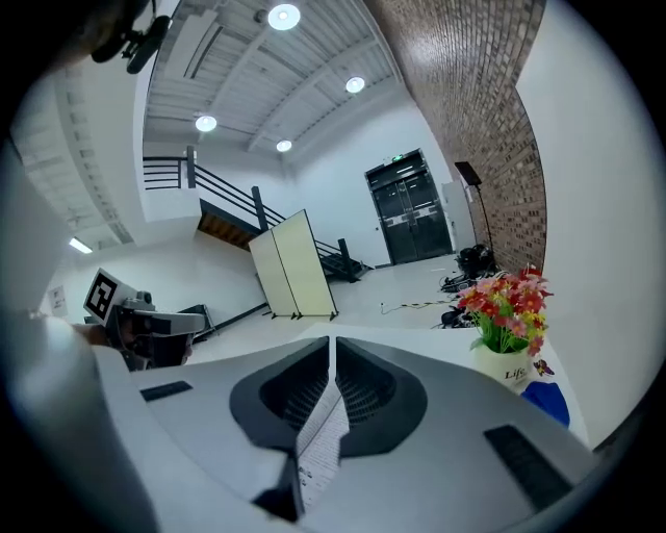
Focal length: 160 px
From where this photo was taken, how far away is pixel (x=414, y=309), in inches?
The camera is 77.4in from pixel (x=414, y=309).
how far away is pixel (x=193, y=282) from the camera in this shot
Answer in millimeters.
3137mm, roughly.
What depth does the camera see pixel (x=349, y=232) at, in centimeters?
I'd estimate 554.1cm.
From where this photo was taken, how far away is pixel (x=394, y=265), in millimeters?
Around 4905mm.
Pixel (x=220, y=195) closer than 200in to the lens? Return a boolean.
true
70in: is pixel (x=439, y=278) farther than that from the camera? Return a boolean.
true
